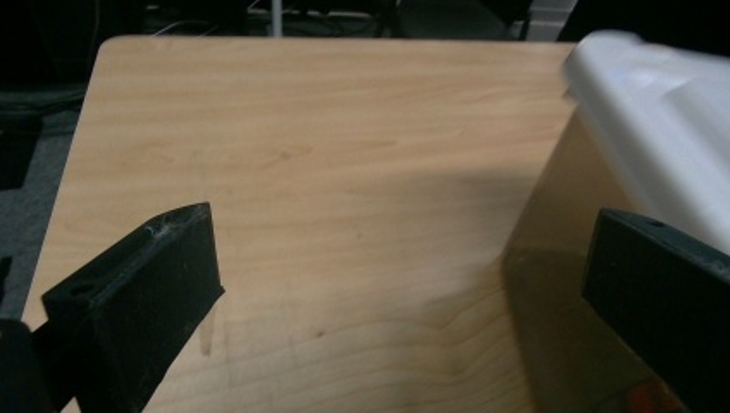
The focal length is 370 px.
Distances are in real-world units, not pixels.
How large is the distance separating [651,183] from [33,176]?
122.4cm

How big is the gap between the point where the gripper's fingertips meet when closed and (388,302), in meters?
0.11

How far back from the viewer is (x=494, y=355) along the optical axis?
0.650 feet

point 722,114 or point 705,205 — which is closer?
point 705,205

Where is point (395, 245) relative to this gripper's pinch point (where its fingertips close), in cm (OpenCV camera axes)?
(1.0, 1.9, 12.7)

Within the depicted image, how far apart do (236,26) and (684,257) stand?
1.92m

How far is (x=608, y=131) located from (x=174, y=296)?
0.15 meters

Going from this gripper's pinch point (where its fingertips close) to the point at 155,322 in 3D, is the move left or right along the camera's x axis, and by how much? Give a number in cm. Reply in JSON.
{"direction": "left", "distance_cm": 4.8}

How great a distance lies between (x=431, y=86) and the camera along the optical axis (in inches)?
15.32

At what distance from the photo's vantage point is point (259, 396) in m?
0.17

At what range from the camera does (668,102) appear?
0.455 ft

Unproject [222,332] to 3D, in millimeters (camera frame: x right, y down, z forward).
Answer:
(-70, 63, 184)

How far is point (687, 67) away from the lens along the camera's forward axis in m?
0.16

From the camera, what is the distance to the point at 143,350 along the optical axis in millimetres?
63

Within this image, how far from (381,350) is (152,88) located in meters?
0.28

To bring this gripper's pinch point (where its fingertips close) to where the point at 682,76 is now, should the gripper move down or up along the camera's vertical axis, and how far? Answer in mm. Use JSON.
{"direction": "up", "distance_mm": 60}

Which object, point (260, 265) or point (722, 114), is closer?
point (722, 114)

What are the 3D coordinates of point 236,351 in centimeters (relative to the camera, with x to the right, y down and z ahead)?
(-6.1, 7.1, 18.0)

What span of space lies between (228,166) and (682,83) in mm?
253

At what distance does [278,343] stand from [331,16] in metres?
2.03

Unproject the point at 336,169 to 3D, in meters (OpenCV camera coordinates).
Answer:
(-0.020, -0.027, 0.279)

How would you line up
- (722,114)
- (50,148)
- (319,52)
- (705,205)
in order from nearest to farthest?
(705,205)
(722,114)
(319,52)
(50,148)

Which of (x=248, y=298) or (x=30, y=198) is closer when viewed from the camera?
(x=248, y=298)

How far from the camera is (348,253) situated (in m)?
0.23

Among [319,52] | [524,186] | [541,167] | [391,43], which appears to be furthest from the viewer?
[391,43]

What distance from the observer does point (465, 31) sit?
1.02 m

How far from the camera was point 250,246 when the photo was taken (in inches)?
8.71
